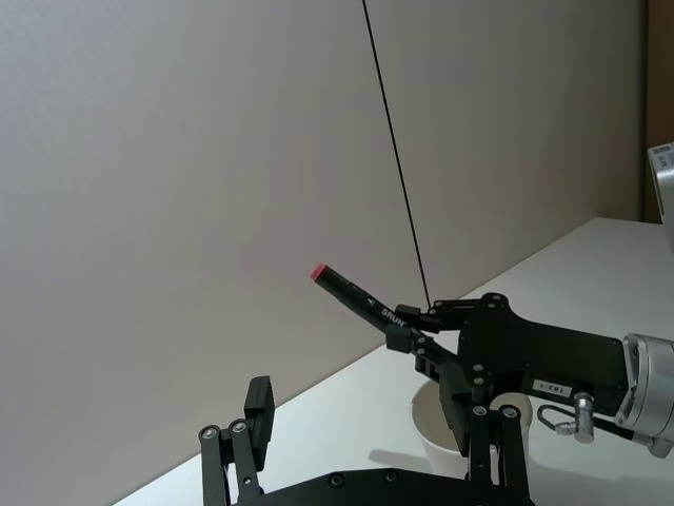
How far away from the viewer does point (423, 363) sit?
Around 0.265 metres.

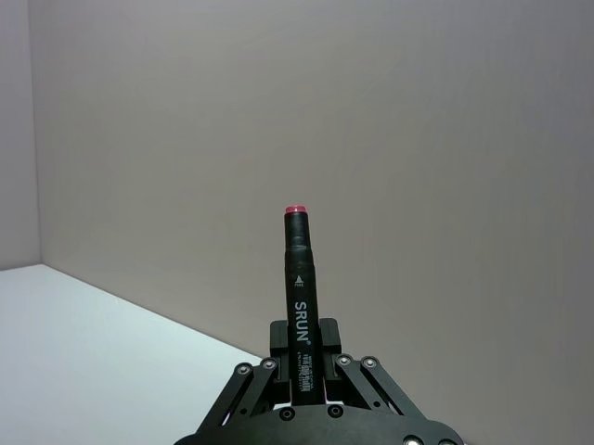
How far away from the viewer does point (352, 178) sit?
Around 0.398 metres.

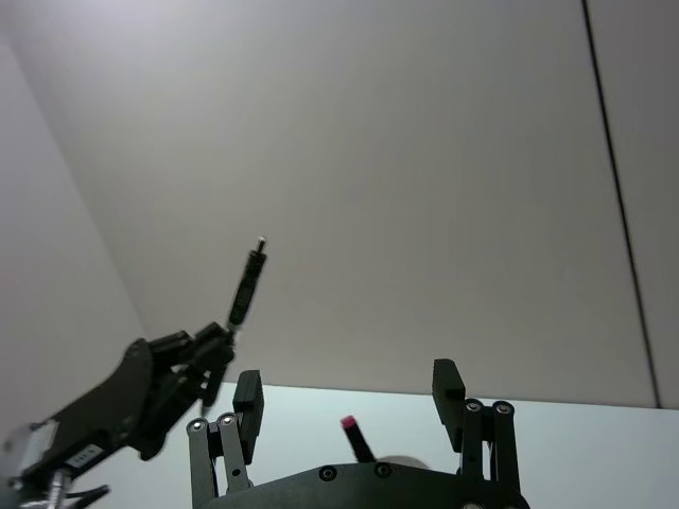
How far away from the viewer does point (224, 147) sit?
Around 0.643 metres.

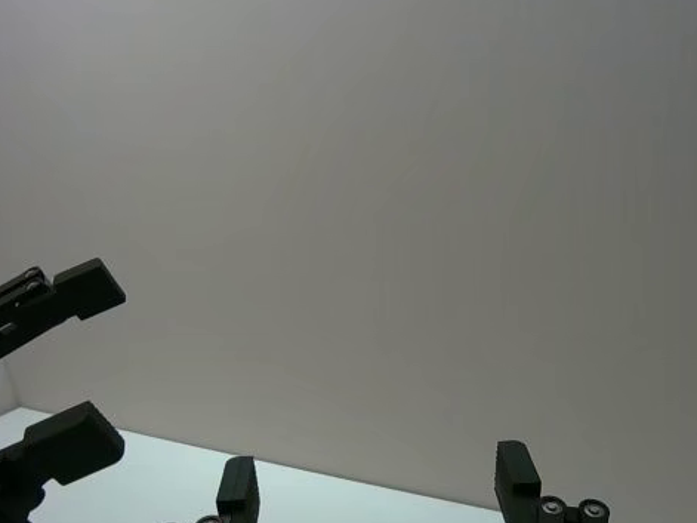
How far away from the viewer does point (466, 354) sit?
Around 0.486 metres.

